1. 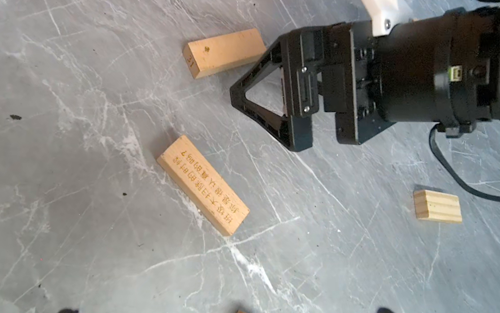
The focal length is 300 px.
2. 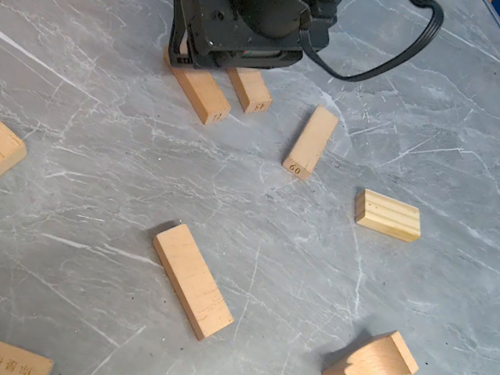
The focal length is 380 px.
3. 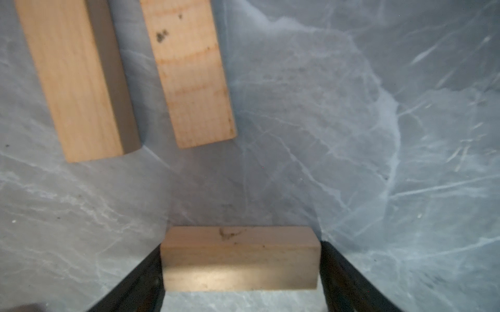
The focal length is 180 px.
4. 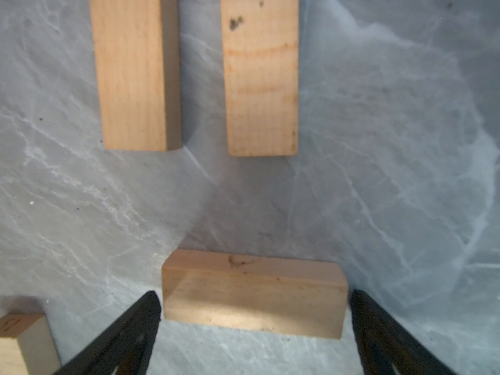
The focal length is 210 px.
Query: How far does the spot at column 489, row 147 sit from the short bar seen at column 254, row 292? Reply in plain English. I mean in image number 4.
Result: approx 10.5 cm
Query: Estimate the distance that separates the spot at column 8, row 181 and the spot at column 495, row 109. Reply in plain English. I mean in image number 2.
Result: Straight line: 56.1 cm.
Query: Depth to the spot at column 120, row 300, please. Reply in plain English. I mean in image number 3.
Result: 6.0 cm or so.
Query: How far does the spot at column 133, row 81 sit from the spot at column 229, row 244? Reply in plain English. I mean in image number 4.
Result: Estimated: 7.1 cm.
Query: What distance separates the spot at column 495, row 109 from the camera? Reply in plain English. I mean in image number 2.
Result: Approximately 53.4 cm.
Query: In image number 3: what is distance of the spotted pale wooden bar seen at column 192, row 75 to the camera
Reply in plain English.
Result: It's roughly 6.6 cm from the lens.
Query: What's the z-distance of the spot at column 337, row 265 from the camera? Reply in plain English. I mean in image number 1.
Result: The depth is 28.2 cm.
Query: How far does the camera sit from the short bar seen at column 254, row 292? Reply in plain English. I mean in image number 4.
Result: That's 8.6 cm.
